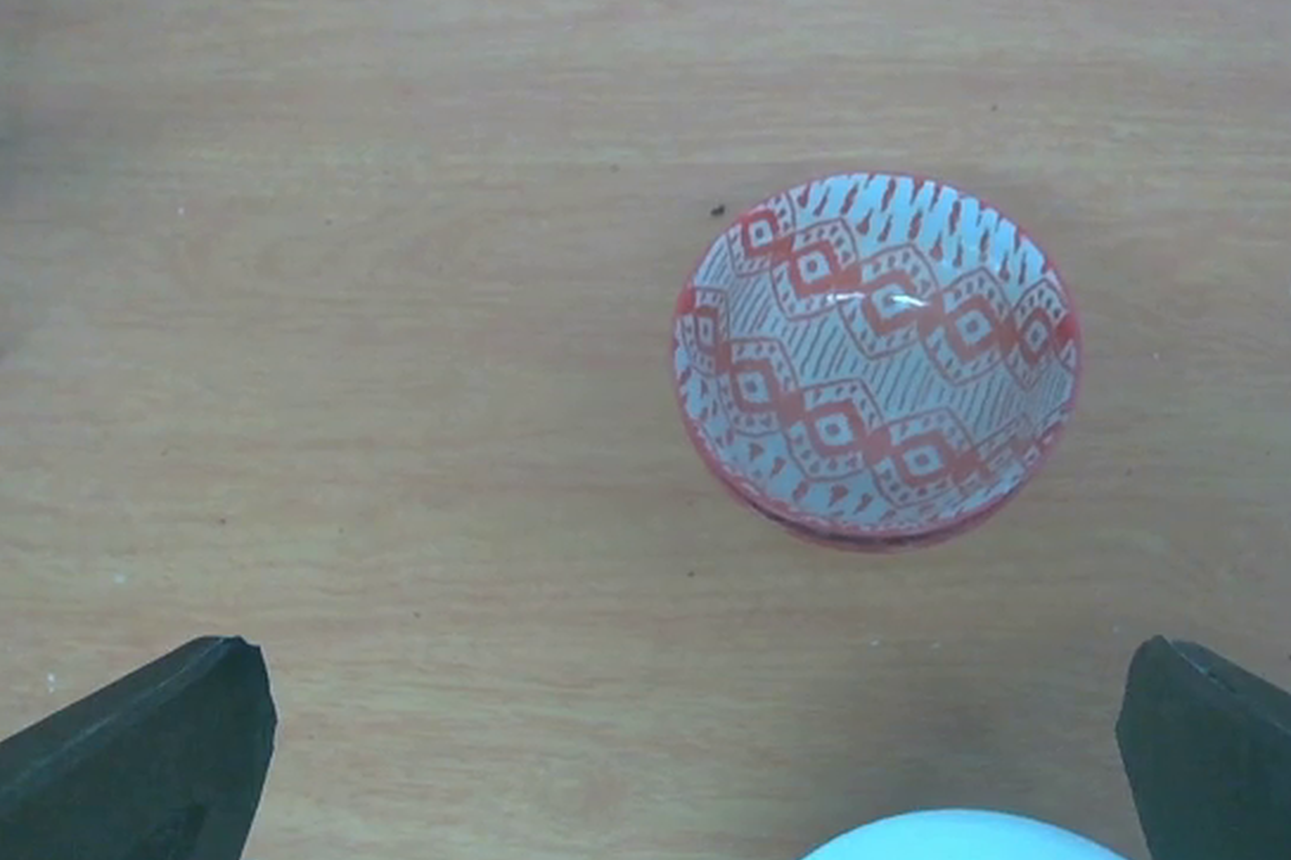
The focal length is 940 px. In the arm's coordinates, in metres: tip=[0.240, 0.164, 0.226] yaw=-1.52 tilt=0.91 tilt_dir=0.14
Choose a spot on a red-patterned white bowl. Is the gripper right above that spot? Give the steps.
Red-patterned white bowl: at (877, 351)
Going straight down, the gripper lands at: (774, 777)
Offset right in the image ~ 0.040 m
Offset up in the image ~ 0.131 m
Image right, in the arm's axes = (cos(yaw), sin(yaw)) = (cos(-1.52), sin(-1.52)) = (0.051, -0.999)
Image up, in the arm's axes = (-sin(yaw), cos(yaw)) = (0.999, 0.051)
Move = offset right * image right + offset up * image up = 0.040 * (0.051, -0.999) + 0.131 * (0.999, 0.051) = (0.133, -0.033) m
Goal = tip + move = (0.240, 0.164) + (0.133, -0.033) = (0.373, 0.131) m
Length of the move = sqrt(0.133**2 + (-0.033)**2) = 0.137 m
Lined up (within 0.02 m)? 0.137 >= 0.02, so no
